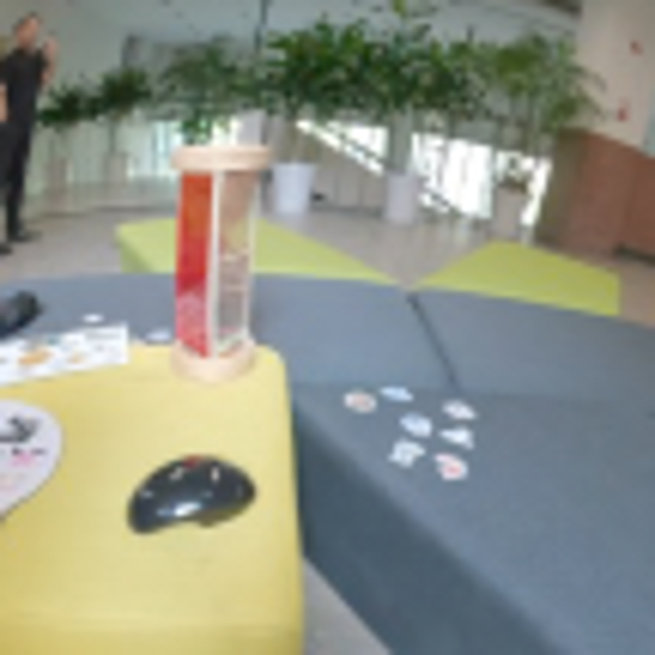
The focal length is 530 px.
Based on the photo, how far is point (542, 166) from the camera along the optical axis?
4.561m

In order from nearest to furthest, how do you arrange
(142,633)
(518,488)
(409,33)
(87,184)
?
1. (142,633)
2. (518,488)
3. (409,33)
4. (87,184)

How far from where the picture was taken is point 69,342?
0.662 m

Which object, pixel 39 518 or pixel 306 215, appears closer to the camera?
pixel 39 518

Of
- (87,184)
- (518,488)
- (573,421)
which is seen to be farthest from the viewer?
(87,184)

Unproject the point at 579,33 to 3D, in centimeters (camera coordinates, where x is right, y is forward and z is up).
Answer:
(209.8, 397.1, 293.6)

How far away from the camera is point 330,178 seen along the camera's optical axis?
5000 millimetres

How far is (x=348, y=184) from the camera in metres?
5.013

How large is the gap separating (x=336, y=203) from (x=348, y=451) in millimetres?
4704

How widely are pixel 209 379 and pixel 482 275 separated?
0.968 meters

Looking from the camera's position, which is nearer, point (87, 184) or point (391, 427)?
point (391, 427)

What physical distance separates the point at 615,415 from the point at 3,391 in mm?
813

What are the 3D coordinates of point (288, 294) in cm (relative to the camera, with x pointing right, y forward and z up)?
(-7.6, 101.6, 6.6)

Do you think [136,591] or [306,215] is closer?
[136,591]

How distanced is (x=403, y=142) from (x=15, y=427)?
4785mm

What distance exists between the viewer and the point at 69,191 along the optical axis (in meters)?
5.635

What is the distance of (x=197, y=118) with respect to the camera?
18.697 feet

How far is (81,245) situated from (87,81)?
10.996 ft

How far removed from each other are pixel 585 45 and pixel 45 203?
5.764 metres

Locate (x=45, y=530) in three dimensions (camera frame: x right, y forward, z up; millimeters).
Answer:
(-222, 342, -136)

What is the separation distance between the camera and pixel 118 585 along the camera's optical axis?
30.3cm

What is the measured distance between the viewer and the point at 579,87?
3889 mm

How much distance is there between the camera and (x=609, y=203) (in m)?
4.219
